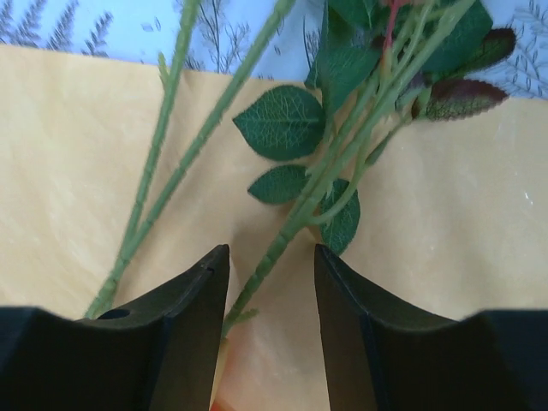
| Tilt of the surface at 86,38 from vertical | 87° |
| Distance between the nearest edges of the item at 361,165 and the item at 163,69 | 9 centimeters |
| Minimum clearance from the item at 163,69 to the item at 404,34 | 10 centimeters |
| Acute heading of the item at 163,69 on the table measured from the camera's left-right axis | 72° |
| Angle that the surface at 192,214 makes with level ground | 0° |
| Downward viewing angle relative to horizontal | 76° |
